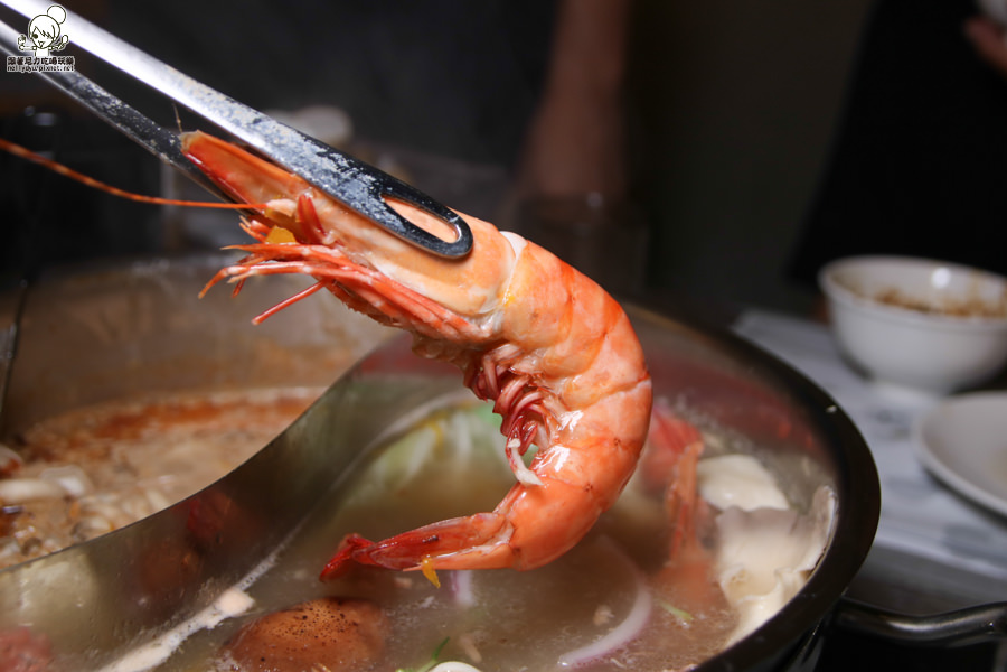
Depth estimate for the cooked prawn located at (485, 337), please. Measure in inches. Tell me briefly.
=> The estimated depth of the cooked prawn located at (485, 337) from the camera is 9.3 inches.
